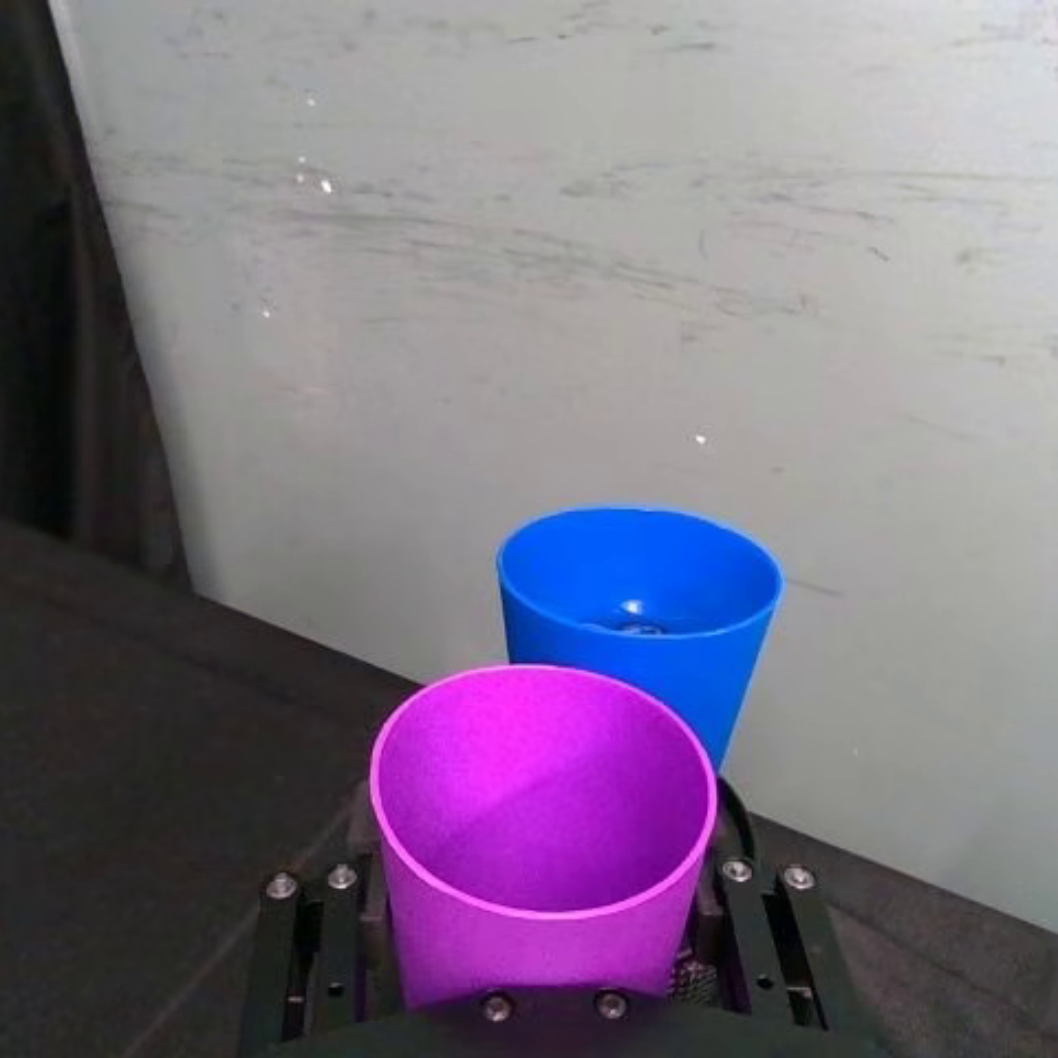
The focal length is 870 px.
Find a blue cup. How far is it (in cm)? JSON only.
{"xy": [657, 600], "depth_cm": 22.4}
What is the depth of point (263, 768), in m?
0.39
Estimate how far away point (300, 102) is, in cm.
65.2
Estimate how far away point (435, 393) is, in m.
0.70
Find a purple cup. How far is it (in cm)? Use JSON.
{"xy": [545, 794], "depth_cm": 14.1}
